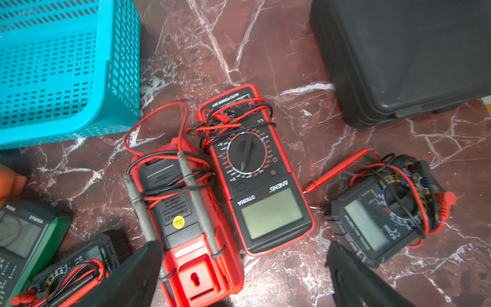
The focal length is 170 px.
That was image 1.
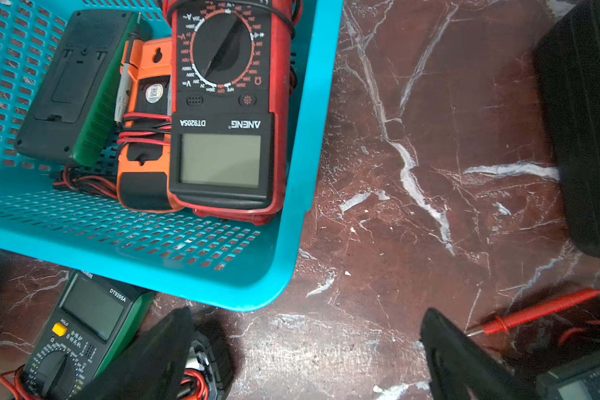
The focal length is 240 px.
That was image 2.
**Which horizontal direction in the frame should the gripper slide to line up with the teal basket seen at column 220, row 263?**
left

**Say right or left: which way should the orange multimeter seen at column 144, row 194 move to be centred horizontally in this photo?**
right

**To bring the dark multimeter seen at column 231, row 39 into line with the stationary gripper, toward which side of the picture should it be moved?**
right

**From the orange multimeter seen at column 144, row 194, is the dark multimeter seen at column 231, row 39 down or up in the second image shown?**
up

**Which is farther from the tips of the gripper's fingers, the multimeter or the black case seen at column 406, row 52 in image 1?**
the black case

